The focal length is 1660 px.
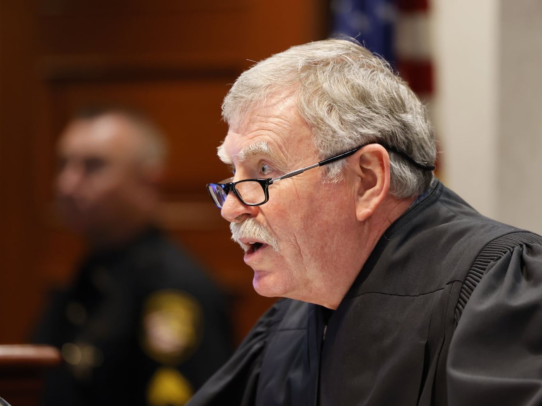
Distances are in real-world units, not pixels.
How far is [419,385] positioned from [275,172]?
61cm

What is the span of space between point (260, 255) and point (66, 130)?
5.36 m

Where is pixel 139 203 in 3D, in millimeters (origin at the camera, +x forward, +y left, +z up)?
(7333, 578, -3)

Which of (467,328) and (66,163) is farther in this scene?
(66,163)

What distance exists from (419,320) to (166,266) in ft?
14.2

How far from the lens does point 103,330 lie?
6.77m

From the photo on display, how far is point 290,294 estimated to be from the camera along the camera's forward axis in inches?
122

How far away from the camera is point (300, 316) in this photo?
11.4 ft

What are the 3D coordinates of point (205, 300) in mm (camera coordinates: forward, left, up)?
(6762, 265, -398)

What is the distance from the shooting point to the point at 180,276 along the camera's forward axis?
22.5 ft

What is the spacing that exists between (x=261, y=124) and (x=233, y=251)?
4957 millimetres

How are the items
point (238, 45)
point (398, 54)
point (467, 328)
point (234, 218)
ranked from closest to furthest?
point (467, 328), point (234, 218), point (398, 54), point (238, 45)

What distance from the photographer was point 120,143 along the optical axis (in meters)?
7.31

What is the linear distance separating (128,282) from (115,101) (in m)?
1.33

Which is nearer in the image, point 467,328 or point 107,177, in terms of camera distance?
point 467,328

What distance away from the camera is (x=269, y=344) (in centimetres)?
355

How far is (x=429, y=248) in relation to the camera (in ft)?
9.38

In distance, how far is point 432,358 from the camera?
261cm

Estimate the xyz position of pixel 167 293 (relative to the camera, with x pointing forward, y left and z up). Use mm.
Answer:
(6800, 424, -369)

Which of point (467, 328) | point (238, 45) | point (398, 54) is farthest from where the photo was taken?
point (238, 45)

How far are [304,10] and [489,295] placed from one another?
18.2ft

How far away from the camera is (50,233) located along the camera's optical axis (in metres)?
8.44

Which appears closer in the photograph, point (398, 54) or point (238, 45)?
point (398, 54)
